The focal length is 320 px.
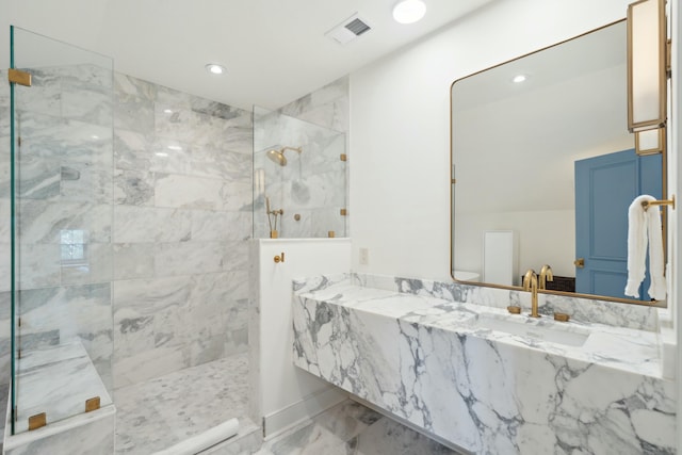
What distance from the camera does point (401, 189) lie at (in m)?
2.11

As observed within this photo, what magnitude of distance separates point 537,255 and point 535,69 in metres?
0.90

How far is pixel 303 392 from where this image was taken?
6.79 ft

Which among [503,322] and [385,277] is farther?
[385,277]

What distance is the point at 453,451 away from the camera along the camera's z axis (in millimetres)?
1761

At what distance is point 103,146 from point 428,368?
1.85m

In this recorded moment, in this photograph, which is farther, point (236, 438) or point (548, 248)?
point (236, 438)

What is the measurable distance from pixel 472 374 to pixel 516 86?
1.39m

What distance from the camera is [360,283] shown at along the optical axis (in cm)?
229

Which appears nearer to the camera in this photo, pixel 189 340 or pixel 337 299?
pixel 337 299

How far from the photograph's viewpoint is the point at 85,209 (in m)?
1.54

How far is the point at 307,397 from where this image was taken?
2090 mm

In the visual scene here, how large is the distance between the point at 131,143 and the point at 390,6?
2.13 metres

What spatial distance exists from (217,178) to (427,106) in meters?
1.99

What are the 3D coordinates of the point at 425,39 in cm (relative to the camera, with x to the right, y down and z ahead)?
(53, -117, 200)

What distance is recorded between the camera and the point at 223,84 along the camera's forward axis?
2.66 meters

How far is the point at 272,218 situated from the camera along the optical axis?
2145 millimetres

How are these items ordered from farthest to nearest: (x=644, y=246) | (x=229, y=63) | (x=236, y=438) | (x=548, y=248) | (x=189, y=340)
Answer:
1. (x=189, y=340)
2. (x=229, y=63)
3. (x=236, y=438)
4. (x=548, y=248)
5. (x=644, y=246)

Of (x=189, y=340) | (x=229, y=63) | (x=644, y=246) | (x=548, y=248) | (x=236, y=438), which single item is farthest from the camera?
(x=189, y=340)

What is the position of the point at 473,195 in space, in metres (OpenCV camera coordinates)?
(0.73, -0.18, 1.76)

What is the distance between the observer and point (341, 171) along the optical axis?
247cm

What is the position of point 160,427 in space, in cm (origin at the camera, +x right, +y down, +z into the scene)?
(-108, 120, 192)

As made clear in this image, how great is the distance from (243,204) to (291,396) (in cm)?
186
